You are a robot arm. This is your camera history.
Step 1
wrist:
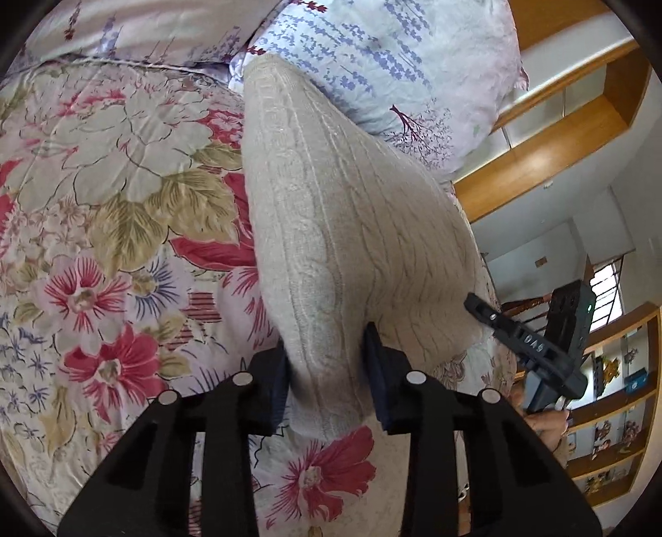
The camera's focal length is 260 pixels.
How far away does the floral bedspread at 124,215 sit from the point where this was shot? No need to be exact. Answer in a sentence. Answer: It's roughly 0.09 metres from the lens.
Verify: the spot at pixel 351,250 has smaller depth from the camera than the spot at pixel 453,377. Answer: yes
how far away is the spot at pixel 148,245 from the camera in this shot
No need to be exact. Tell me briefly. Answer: Roughly 0.09 metres.
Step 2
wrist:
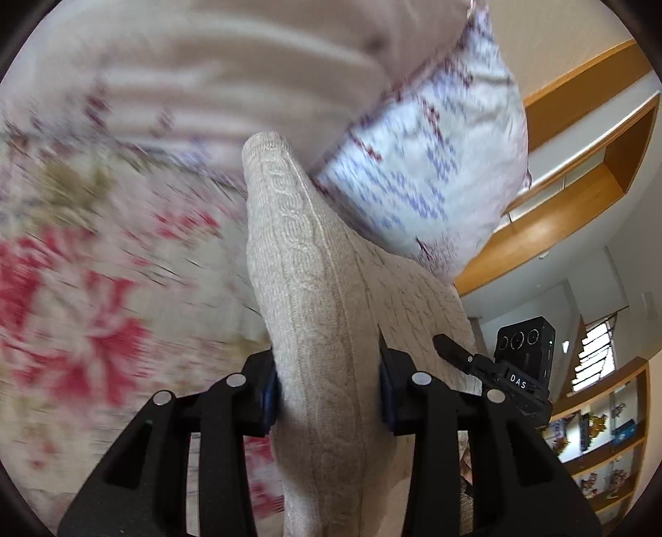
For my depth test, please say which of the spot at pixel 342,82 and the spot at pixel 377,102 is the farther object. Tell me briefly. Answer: The spot at pixel 377,102, by depth.
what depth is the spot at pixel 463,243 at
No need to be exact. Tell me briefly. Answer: Close to 0.38 metres.
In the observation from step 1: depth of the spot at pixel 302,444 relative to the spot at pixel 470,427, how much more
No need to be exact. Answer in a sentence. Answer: The spot at pixel 302,444 is 0.04 metres farther back.
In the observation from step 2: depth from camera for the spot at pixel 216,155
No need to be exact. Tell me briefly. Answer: Around 0.18 metres.
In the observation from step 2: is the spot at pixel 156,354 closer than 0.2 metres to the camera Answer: yes
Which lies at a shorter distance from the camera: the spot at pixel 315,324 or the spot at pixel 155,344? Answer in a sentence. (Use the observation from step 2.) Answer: The closer one is the spot at pixel 315,324.
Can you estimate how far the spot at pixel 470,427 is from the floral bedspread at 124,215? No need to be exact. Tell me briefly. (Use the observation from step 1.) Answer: Roughly 0.16 metres.
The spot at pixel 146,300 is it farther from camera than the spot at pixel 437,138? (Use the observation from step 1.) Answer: no
